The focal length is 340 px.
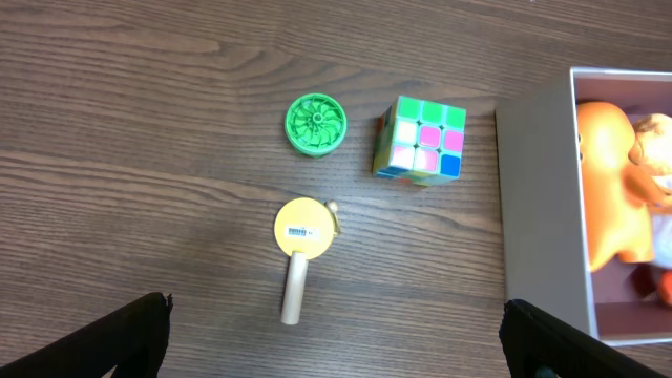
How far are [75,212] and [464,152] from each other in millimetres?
340

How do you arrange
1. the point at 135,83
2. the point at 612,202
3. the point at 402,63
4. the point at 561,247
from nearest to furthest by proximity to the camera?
the point at 561,247 → the point at 612,202 → the point at 135,83 → the point at 402,63

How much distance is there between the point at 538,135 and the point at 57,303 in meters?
0.400

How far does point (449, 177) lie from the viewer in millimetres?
262

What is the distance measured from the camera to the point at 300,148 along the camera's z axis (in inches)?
11.04

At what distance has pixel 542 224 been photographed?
0.867 ft

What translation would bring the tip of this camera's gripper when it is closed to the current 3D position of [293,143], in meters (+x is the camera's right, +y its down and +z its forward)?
(-0.035, -0.072, 0.184)

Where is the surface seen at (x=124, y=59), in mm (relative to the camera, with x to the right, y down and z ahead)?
(-182, -112, 289)

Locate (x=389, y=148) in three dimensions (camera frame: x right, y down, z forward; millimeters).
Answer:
(39, -31, 260)

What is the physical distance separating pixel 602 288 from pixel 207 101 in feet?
1.335

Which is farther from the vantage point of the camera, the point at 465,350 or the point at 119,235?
the point at 465,350

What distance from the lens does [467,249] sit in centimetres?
31.3

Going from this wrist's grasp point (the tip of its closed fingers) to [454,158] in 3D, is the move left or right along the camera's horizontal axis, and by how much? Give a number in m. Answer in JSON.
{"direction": "right", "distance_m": 0.090}

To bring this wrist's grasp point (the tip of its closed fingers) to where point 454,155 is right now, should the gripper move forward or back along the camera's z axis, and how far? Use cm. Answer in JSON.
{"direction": "forward", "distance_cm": 16.5}

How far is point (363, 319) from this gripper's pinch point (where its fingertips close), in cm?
21.5

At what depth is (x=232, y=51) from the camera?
0.990 ft

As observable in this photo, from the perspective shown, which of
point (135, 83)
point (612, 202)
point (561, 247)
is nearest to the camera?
point (561, 247)

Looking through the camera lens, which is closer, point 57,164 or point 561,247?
point 561,247

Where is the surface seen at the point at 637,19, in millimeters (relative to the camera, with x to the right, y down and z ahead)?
(324, -184, 365)

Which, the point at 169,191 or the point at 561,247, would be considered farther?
the point at 169,191

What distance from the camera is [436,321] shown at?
0.303 m

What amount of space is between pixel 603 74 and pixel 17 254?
46.0cm

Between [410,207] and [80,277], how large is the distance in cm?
27.8

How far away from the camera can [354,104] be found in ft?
1.025

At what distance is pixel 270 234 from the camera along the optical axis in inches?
11.43

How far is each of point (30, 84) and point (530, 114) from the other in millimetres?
409

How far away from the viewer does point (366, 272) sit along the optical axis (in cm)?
29.9
